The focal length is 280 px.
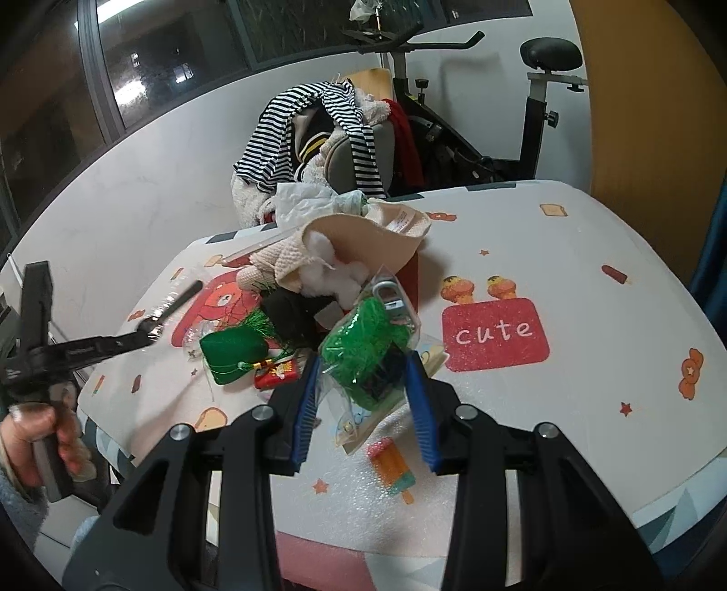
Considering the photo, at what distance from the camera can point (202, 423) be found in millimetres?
231

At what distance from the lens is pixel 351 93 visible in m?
0.721

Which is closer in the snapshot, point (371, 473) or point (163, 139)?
point (371, 473)

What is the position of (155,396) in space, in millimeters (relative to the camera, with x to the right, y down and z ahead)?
(-277, 138, 275)

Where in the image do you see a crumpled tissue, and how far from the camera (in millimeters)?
[309,199], 387 millimeters

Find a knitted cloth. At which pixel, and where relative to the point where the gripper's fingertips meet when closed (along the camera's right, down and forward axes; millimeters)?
(364, 236), offset (-1, -85, 110)

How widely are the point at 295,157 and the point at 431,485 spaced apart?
2.925 ft

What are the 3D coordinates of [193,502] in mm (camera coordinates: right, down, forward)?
(-43, 53, 46)

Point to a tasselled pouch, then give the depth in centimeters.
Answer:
(232, 355), 24.5 centimeters

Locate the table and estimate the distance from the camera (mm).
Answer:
(591, 254), 256 mm

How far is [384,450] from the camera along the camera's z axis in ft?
0.582

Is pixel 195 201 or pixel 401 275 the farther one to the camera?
pixel 195 201

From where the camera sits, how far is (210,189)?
989mm

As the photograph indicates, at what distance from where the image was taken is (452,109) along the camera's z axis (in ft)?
3.512

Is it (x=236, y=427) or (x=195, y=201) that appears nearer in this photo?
(x=236, y=427)

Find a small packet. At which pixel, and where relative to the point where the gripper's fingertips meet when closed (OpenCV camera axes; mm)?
(277,373), offset (-82, 40, 119)

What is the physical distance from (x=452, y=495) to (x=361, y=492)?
6.1 cm

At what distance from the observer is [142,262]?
90.8 centimetres

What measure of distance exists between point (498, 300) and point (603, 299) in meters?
0.119

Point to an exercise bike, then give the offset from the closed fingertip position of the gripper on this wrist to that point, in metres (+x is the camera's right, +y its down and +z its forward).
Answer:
[536, 104], offset (0.512, -0.593, 0.440)

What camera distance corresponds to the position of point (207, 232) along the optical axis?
105.1cm

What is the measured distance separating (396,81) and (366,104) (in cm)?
33.7

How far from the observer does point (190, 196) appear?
0.946 meters
